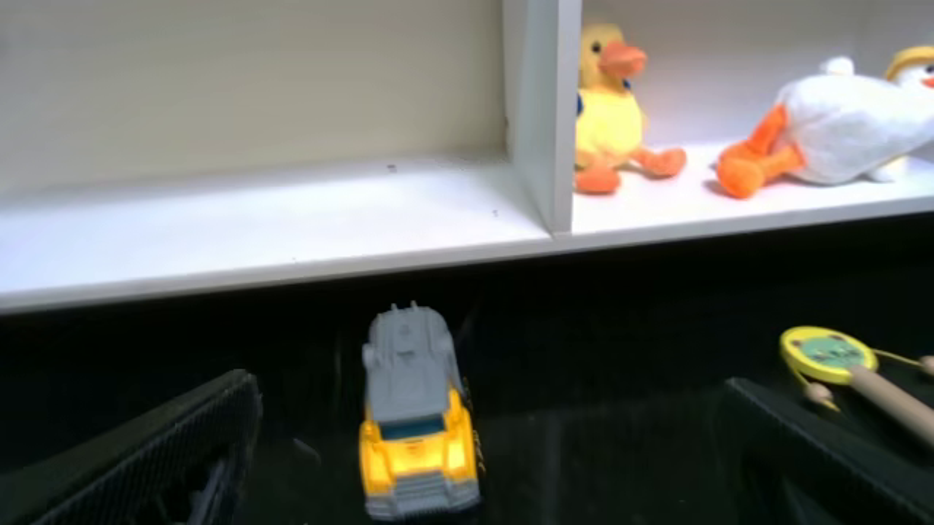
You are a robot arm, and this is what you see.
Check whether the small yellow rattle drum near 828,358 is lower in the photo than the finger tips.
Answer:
no
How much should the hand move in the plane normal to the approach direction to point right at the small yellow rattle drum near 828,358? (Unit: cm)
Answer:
24.4 right; 12.3 down
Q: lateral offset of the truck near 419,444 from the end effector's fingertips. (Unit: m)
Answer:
0.023 left
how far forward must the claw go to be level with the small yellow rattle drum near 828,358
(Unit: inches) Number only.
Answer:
7.5
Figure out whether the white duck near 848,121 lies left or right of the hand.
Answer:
right
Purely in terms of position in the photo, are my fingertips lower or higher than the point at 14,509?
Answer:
higher
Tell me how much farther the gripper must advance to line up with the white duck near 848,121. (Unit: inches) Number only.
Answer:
10.8
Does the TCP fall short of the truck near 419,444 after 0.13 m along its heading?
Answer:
no
